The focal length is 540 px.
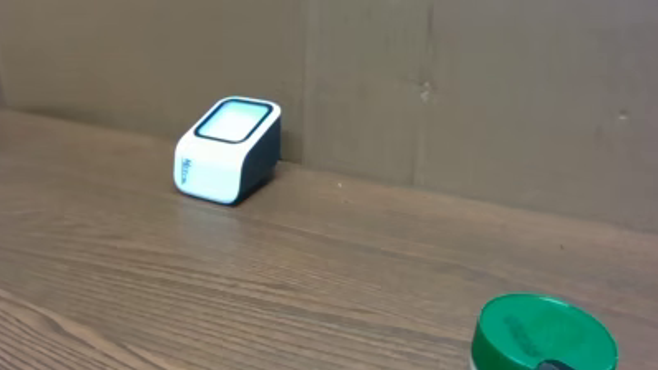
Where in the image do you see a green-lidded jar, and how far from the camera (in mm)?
[545,331], 287 mm

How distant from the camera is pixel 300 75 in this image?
2.191 ft

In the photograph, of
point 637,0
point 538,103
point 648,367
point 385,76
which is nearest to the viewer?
point 648,367

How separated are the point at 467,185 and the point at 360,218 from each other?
5.60 inches

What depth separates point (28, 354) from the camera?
355mm

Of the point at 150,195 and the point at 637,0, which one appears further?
the point at 150,195

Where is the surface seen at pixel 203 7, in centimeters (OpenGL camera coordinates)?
(-16.6, 23.4, -69.1)

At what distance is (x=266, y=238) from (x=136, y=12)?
429 mm

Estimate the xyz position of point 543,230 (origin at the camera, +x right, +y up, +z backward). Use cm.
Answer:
(21.6, -4.6, -57.2)

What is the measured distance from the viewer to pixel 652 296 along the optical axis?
0.472 metres

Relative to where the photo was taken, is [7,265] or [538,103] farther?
[538,103]

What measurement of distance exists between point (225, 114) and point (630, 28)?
1.364 ft

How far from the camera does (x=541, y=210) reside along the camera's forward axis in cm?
61.0

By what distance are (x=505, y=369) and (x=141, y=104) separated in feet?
2.249

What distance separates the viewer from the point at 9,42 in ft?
2.923

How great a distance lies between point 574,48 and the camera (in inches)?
21.34

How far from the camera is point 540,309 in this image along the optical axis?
302mm

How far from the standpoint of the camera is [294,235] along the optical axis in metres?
0.532
